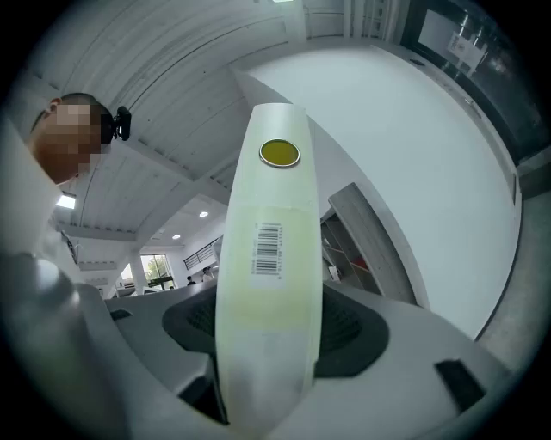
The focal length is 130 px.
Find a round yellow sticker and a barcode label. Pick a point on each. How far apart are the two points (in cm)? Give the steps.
Round yellow sticker: at (280, 153), depth ≈ 9.9 cm
Barcode label: at (268, 248), depth ≈ 7.6 cm
Gap in the image plane ≈ 7.1 cm
Depth gap = 9.9 − 7.6 = 2.3 cm
Total distance = √(gap in the image plane² + depth gap²) = √(7.1² + 2.3²) = 7.5 cm
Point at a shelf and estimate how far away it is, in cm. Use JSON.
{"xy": [362, 241], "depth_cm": 43.9}
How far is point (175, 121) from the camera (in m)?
1.074
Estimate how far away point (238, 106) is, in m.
1.334
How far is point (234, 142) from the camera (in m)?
1.821
